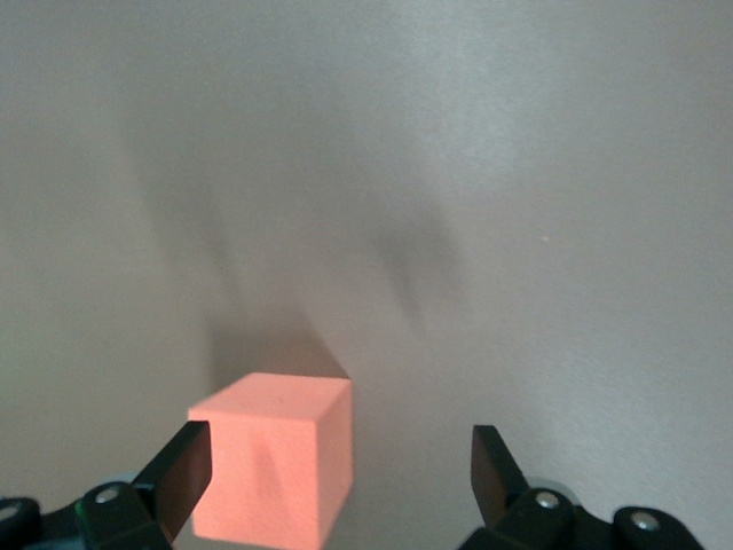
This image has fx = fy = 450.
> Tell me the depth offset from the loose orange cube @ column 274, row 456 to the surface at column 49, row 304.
roughly 0.088 m
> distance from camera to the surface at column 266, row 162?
roughly 0.241 m
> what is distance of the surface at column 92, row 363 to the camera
roughly 0.271 m
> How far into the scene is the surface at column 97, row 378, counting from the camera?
roughly 0.271 m
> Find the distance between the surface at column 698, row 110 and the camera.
roughly 0.202 m
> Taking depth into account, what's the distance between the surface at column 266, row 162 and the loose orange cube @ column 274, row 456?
roughly 0.150 m
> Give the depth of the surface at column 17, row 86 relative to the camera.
roughly 0.266 m
